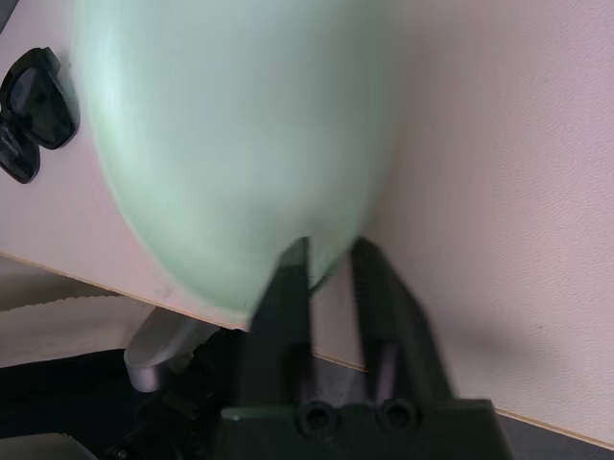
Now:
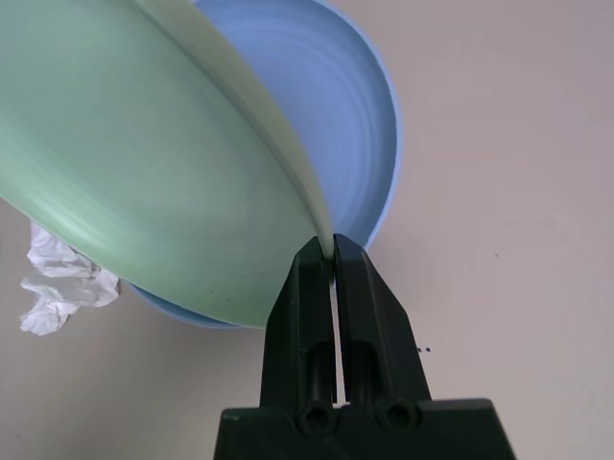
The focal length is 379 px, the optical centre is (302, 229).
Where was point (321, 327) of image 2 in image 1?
on the gripper
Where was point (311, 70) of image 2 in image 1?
out of view
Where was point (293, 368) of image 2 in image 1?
on the gripper
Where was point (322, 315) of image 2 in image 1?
on the gripper
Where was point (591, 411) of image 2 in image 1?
out of view
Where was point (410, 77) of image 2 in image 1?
out of view
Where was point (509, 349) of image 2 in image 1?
out of view
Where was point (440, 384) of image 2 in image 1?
out of view
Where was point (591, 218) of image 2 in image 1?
out of view
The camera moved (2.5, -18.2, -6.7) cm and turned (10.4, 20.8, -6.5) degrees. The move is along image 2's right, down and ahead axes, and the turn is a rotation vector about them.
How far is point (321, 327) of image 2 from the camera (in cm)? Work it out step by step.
Same point in image 1: it moves with the camera, so can't triangulate
Estimated depth: about 9.0 cm
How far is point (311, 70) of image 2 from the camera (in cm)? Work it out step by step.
Same point in image 1: out of view, so can't triangulate
Estimated depth: about 21.3 cm
